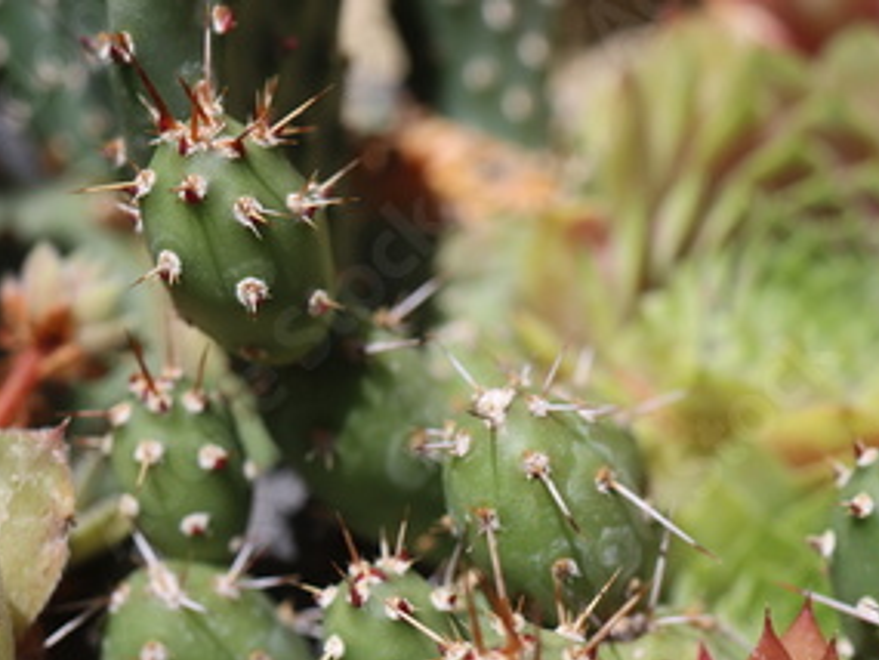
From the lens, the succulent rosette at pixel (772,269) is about 13.3 inches away.
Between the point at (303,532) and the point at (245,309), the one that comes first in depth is the point at (245,309).
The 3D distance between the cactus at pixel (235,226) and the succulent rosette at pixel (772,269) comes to 4.9 inches.
